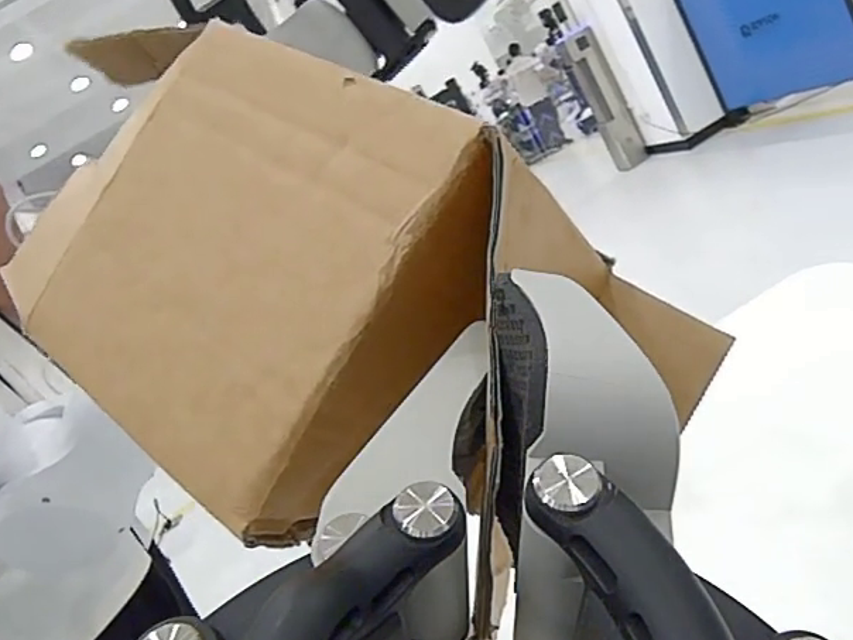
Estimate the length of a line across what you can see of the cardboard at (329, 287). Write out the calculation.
Actual span ≈ 8.1 cm
Endpoints: (169, 471), (475, 123)
Apparent span = √((475 − 169)² + (471 − 123)²) = 463 px
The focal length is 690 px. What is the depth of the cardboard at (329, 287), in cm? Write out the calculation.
Distance from the camera = focal length × actual span ÷ apparent span = 690 × 8.1 ÷ 463 = 12.1 cm
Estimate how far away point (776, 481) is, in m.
0.490
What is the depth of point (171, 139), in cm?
14.2
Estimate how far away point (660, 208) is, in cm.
379.5
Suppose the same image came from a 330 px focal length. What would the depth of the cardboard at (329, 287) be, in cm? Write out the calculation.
Distance from the camera = focal length × actual span ÷ apparent span = 330 × 8.1 ÷ 463 = 5.8 cm
